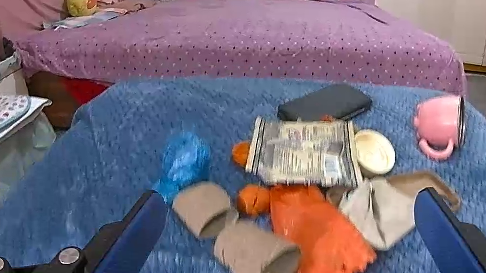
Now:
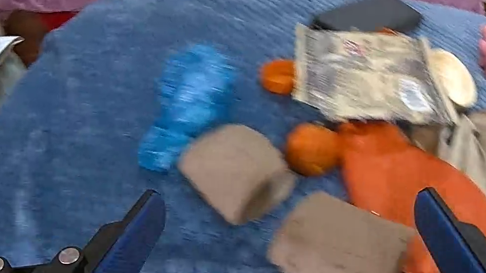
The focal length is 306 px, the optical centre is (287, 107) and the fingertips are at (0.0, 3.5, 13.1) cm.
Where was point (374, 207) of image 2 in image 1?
[286, 235]
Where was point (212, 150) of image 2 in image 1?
[191, 196]
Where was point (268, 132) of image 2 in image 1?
[230, 188]
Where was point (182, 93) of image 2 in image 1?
[175, 162]
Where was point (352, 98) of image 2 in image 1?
[284, 168]
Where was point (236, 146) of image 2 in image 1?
[205, 194]
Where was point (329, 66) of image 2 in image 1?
[272, 147]
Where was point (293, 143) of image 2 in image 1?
[240, 195]
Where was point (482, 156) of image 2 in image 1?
[368, 207]
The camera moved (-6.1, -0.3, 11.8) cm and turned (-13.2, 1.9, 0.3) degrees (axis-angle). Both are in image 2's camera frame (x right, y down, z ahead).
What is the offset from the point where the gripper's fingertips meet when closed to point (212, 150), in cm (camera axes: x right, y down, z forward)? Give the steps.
Match in image 1: (191, 196)
Lens distortion: too large to triangulate
Estimated depth ≈ 17.3 cm
Right of the camera ≈ -4.4 cm
Down from the camera ≈ 2.5 cm
Offset = (right, down, depth) - fingertips = (-4.4, 2.5, 17.3) - (0.0, 3.5, 13.1) = (-4.4, -1.0, 4.2) cm
Would the fingertips close on that exact spot? no
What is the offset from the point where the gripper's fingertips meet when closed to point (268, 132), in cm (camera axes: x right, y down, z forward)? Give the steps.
Match in image 1: (230, 188)
Lens distortion: too large to triangulate
Estimated depth ≈ 22.1 cm
Right of the camera = (x - centre x) × depth / focal length = (268 - 287) × 22.1 / 306 = -1.4 cm
Down from the camera = (y - centre y) × depth / focal length = (132 - 107) × 22.1 / 306 = 1.8 cm
Offset = (right, down, depth) - fingertips = (-1.4, 1.8, 22.1) - (0.0, 3.5, 13.1) = (-1.4, -1.7, 9.0) cm
Would the fingertips close on that exact spot? no
